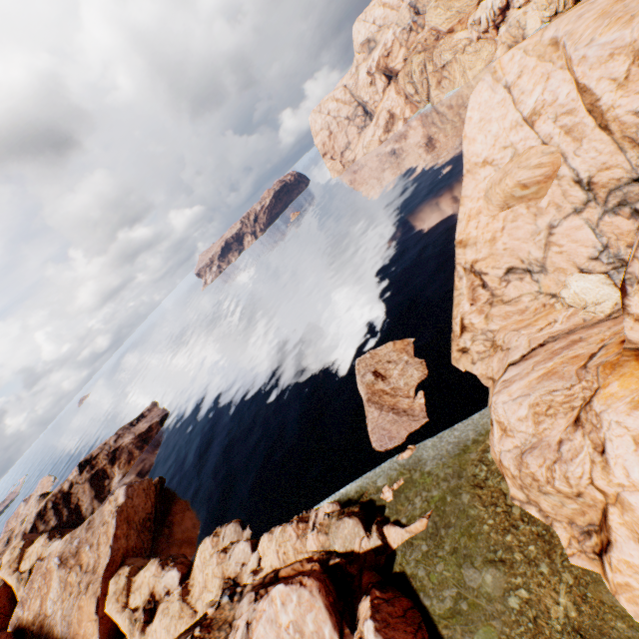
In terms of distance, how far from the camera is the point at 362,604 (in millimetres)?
19422

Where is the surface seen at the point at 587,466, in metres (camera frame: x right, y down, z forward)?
(12.00, 6.59, 14.30)

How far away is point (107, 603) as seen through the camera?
38031mm

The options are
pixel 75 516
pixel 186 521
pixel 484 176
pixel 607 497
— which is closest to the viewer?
pixel 607 497

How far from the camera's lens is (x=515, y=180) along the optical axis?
2328 cm

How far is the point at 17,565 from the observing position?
206 ft

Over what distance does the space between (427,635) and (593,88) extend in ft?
100

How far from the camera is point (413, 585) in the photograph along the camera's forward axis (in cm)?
1980

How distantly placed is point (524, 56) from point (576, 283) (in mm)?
15698

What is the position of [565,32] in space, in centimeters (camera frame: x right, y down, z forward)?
(1379, -1609, 1791)

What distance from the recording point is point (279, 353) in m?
64.3

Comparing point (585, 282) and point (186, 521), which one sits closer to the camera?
point (585, 282)

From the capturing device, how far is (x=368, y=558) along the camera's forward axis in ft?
75.6

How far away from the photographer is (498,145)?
25.0 meters

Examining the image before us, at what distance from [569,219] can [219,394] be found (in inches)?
2678

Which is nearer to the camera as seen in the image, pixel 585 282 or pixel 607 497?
pixel 607 497

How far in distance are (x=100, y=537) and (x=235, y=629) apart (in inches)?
1680

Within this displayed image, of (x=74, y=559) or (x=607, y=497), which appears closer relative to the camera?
(x=607, y=497)

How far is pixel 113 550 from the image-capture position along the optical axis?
145 ft

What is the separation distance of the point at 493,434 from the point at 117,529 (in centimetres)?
5321

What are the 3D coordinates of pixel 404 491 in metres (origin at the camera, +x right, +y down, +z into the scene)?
(6.96, 14.04, 26.05)

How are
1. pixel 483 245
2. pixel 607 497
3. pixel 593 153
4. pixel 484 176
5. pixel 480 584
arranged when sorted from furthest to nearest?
pixel 483 245
pixel 484 176
pixel 593 153
pixel 480 584
pixel 607 497

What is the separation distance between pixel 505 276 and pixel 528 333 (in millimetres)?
7368
